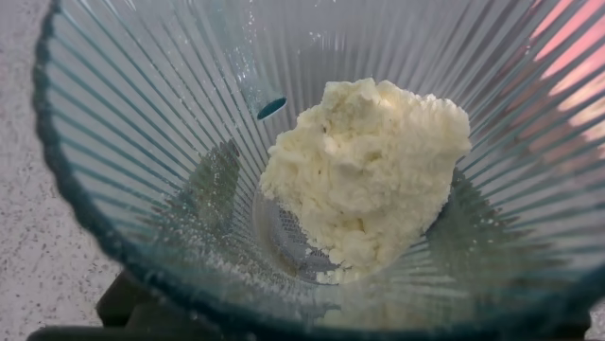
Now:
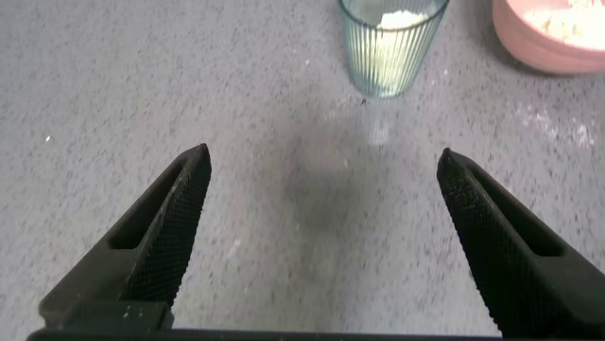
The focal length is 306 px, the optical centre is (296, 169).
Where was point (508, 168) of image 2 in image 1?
out of view
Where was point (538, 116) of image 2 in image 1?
out of view
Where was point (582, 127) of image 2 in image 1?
out of view
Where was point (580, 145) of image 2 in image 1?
out of view
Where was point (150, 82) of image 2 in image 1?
out of view
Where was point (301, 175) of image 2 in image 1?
out of view
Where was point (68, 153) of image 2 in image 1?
out of view
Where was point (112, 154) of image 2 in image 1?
out of view
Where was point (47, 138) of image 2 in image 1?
out of view
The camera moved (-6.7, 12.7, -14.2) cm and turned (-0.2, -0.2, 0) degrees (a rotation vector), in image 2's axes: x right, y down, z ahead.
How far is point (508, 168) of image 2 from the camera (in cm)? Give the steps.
Match in image 1: out of view, so can't triangulate
Estimated depth ~ 27.7 cm
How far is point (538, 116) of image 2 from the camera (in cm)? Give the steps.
Match in image 1: out of view, so can't triangulate
Estimated depth ~ 28.6 cm
